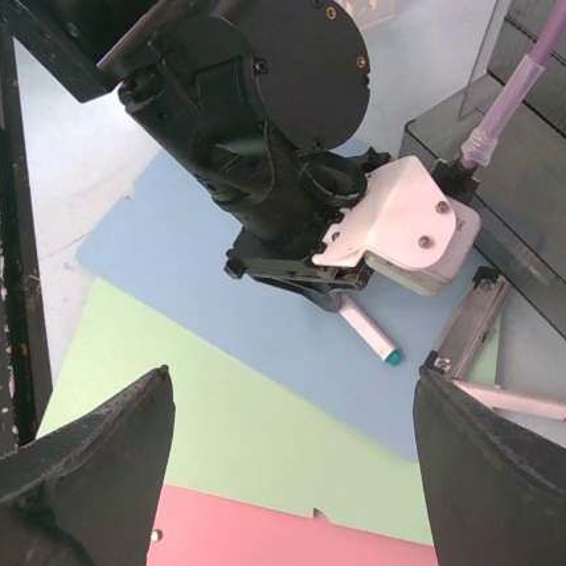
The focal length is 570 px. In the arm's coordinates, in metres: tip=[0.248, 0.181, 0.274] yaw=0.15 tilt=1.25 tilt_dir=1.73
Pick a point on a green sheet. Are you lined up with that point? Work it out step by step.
Green sheet: pixel (263, 452)
Where the gripper would land, going straight down: (304, 474)
Offset right in the picture ≈ -0.028 m
Offset up in the picture ≈ 0.014 m
Picture right, in the arm's axes = (cos(yaw), sin(yaw)) = (cos(0.15), sin(0.15)) = (0.989, 0.149)
Picture up, in the arm's axes = (-sin(yaw), cos(yaw)) = (-0.149, 0.989)
Move = offset right · picture right + offset up · picture up = -0.028 · (0.989, 0.149) + 0.014 · (-0.149, 0.989) = (-0.030, 0.010) m
Target = tip + move = (0.248, 0.181) + (-0.030, 0.010) = (0.218, 0.191) m
Distance to move = √((-0.030)² + 0.010²) = 0.032 m
Lined up (within 0.02 m)? 0.032 ≥ 0.02, so no
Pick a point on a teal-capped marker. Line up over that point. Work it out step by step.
Teal-capped marker: pixel (365, 327)
Where the gripper would land, going straight down: (304, 474)
Offset right in the picture ≈ 0.045 m
Offset up in the picture ≈ 0.100 m
Picture right, in the arm's axes = (cos(yaw), sin(yaw)) = (cos(0.15), sin(0.15)) = (0.989, 0.149)
Picture up, in the arm's axes = (-sin(yaw), cos(yaw)) = (-0.149, 0.989)
Move = offset right · picture right + offset up · picture up = 0.045 · (0.989, 0.149) + 0.100 · (-0.149, 0.989) = (0.030, 0.106) m
Target = tip + move = (0.248, 0.181) + (0.030, 0.106) = (0.278, 0.287) m
Distance to move = √(0.030² + 0.106²) = 0.110 m
Lined up already (within 0.02 m)? 0.110 ≥ 0.02, so no
